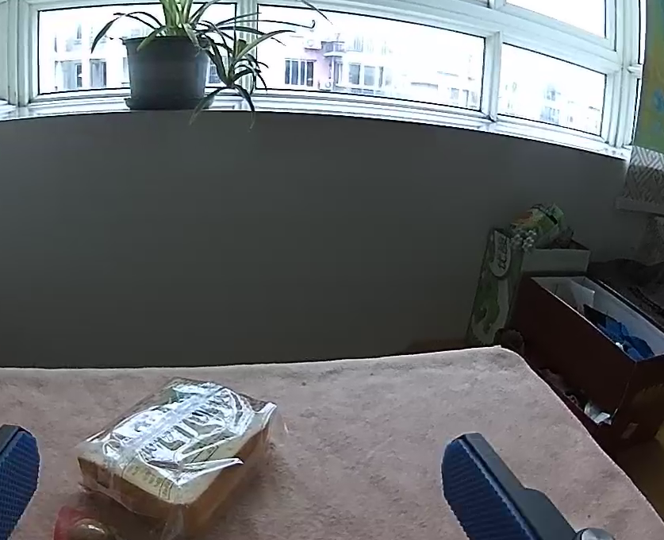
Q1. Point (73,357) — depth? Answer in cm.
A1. 78.5 cm

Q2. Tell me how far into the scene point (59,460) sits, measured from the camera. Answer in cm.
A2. 26.5 cm

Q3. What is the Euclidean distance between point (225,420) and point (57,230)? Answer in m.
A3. 0.590 m

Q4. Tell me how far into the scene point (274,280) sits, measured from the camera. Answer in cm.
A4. 84.6 cm

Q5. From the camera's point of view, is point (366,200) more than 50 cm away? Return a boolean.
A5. True

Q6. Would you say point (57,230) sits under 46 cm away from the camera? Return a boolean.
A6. False

